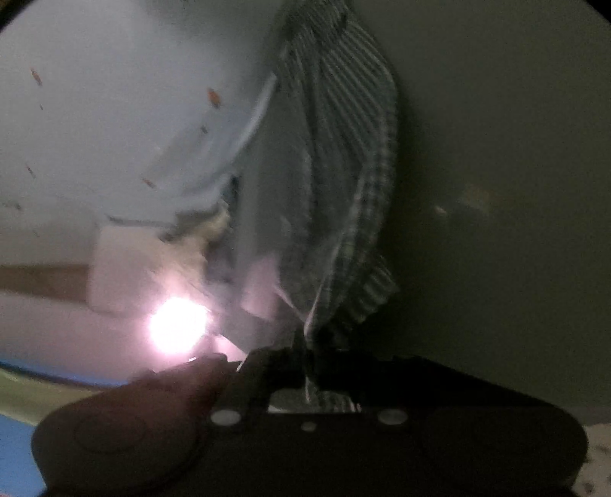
* **depth to the surface at (183, 270):** 92 centimeters
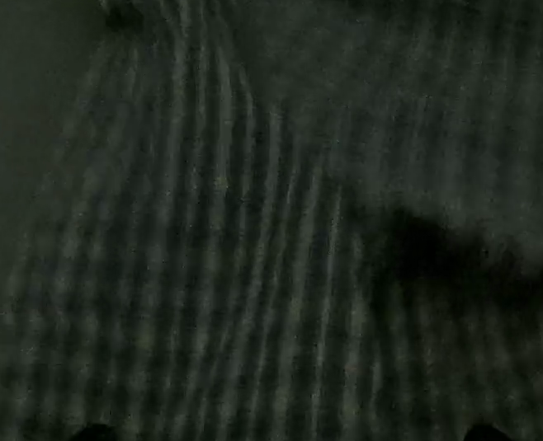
* **depth to the surface at (252, 341):** 18 centimeters
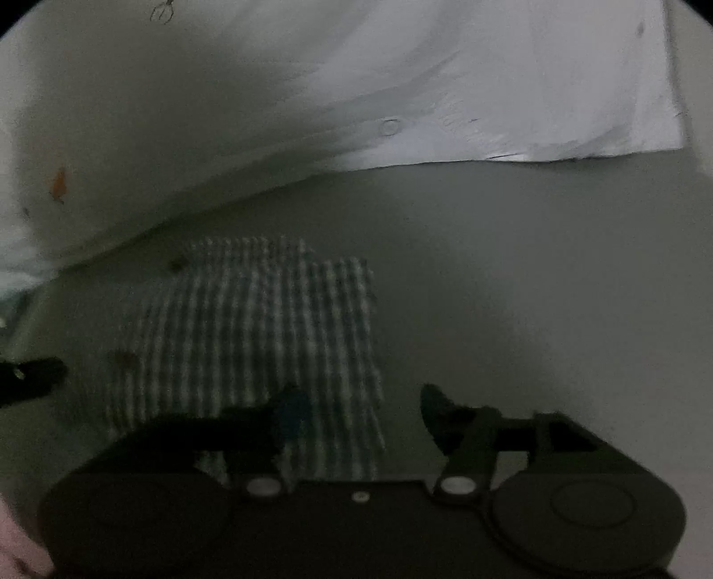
* **depth to the surface at (272, 531):** 4 centimeters
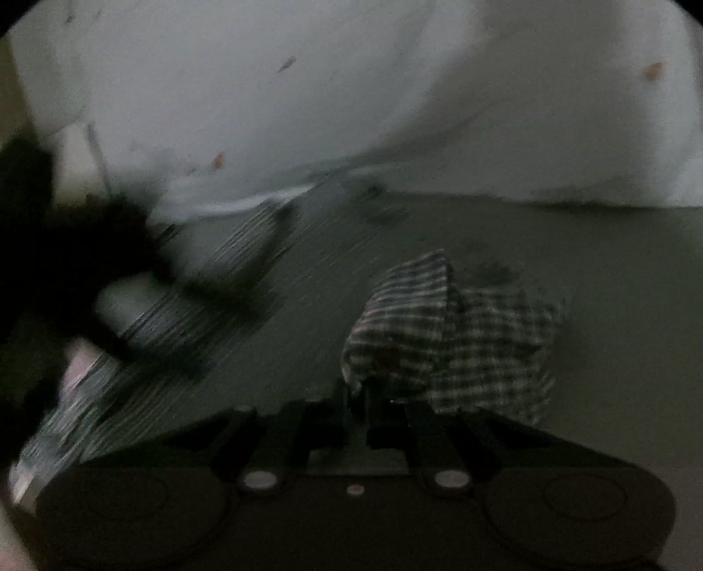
* **depth to the surface at (118, 398):** 28 centimeters
